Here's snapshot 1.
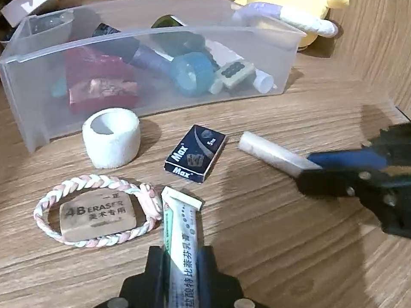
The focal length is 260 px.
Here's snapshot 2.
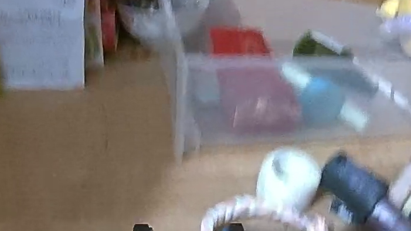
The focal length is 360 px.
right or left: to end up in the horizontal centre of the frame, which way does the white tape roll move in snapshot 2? Left.
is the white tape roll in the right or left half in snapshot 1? Left.
